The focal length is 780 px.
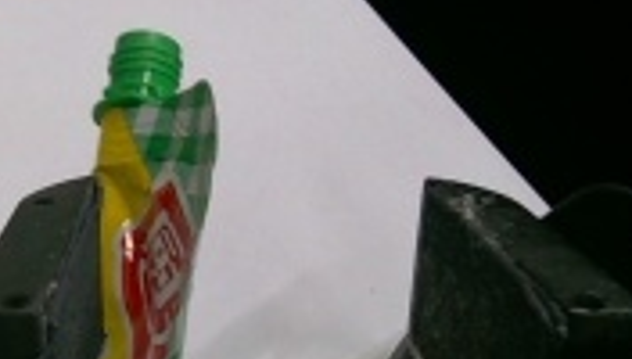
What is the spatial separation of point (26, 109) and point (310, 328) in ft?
0.613

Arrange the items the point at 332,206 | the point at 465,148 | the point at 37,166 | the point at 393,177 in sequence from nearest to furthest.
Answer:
the point at 37,166 → the point at 332,206 → the point at 393,177 → the point at 465,148

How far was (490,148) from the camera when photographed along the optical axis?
0.642m

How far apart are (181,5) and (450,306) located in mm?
445

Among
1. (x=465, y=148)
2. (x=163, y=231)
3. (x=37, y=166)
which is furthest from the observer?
(x=465, y=148)

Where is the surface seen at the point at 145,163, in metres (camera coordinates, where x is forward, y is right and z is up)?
(0.154, -0.034, 0.003)

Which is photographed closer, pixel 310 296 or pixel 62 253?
pixel 62 253

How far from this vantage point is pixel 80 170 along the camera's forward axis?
1.247ft

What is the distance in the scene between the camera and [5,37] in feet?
1.314

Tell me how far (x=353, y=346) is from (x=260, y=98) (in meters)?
0.172

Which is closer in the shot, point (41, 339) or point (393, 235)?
point (41, 339)

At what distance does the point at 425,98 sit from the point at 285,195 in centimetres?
20.5

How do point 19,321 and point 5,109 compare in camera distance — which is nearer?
point 19,321

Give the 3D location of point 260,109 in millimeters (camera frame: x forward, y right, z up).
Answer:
(499, -37, 44)

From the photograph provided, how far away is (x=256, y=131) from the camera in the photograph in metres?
0.483

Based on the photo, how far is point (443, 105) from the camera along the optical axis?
2.097ft

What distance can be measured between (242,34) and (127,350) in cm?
41.7

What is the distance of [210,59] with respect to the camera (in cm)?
49.7

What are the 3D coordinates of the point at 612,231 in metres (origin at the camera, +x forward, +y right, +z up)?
(0.345, 0.120, -0.022)

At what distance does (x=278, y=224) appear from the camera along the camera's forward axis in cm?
44.7

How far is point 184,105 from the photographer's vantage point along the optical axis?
0.151m

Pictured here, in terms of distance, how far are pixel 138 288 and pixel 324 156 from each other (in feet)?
1.231

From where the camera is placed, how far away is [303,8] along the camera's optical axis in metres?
0.599
